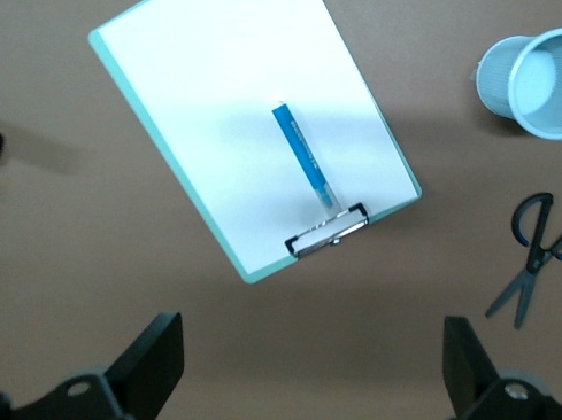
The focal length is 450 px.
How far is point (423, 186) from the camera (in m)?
0.476
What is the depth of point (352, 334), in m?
0.516
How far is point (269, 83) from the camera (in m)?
0.449
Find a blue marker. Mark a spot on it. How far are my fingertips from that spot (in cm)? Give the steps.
Where the fingertips would meet: at (317, 327), depth ≈ 16.4 cm
Blue marker: at (293, 135), depth ≈ 44.9 cm
Forward = object depth − fingertip depth = 44.9 − 16.4 = 28.5 cm
Right of the fingertips ≈ -4.2 cm
Down from the fingertips ≈ -9.0 cm
Total distance = √(forward² + right² + down²) = √(28.5² + (-4.2)² + (-9.0)²) = 30.2 cm
